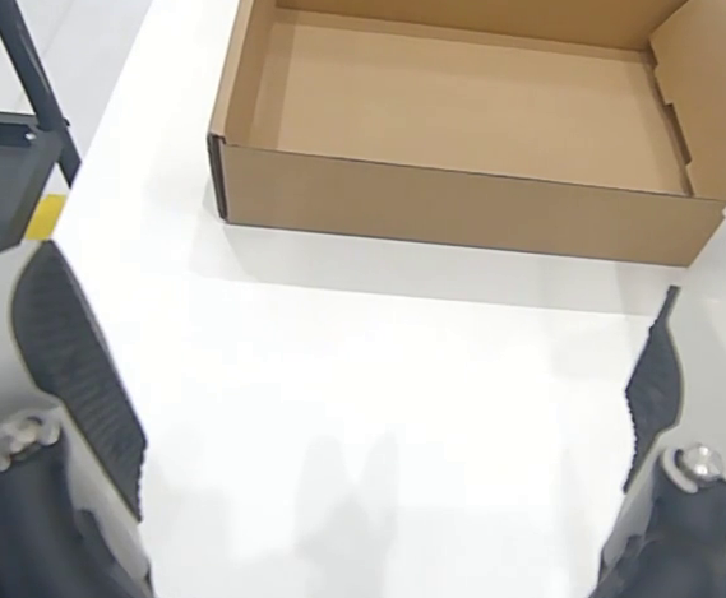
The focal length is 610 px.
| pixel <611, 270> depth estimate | 351 mm |
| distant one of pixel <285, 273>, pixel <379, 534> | pixel <285, 273> |
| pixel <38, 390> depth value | 84 mm |
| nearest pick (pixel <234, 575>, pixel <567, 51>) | pixel <234, 575> |
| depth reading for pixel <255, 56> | 368 mm |
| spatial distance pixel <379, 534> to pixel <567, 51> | 376 mm |
